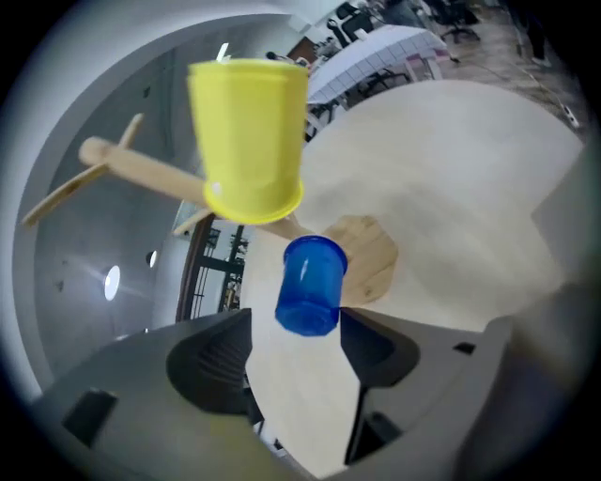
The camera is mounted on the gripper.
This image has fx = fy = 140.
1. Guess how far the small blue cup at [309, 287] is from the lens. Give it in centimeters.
10.4 centimeters or so.
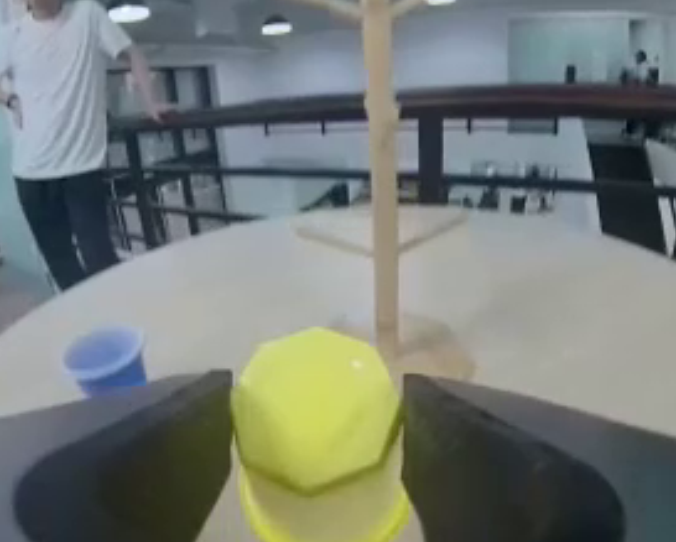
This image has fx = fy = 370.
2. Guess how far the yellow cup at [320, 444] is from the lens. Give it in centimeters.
11.0 centimeters or so.
